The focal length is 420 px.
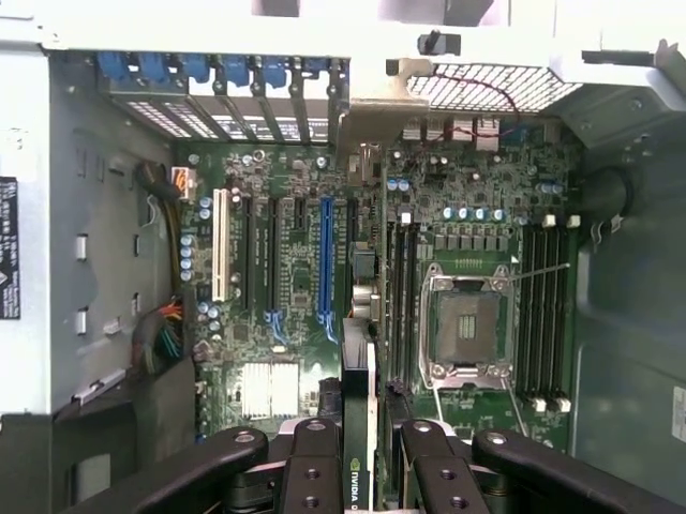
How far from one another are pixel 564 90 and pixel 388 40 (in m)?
0.135

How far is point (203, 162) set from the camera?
0.332 m

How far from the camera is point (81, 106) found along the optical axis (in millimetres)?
211

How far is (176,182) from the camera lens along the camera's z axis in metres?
0.304

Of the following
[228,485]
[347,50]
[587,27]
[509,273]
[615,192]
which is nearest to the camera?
[228,485]

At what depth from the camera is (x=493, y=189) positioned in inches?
13.40

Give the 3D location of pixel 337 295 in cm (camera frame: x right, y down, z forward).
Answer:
(-0.4, 2.6, 33.8)

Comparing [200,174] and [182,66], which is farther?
[200,174]

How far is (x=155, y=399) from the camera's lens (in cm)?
25.0

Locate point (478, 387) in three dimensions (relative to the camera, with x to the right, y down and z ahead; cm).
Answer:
(10.9, 10.0, 33.6)

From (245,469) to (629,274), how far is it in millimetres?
295

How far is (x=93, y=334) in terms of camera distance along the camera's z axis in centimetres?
22.7

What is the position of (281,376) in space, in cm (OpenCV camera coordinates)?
(-4.9, 9.2, 33.7)

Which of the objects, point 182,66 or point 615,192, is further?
point 615,192

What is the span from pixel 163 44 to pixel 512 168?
0.269 meters

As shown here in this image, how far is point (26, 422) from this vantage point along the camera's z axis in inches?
7.51

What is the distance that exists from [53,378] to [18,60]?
0.144 meters

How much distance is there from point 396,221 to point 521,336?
0.141 m

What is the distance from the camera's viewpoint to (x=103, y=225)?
0.236 meters

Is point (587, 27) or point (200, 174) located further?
point (200, 174)

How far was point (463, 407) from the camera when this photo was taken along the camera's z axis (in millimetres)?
347

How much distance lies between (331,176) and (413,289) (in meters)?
0.112

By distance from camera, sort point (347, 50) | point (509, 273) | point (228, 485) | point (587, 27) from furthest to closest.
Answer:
point (509, 273), point (587, 27), point (347, 50), point (228, 485)
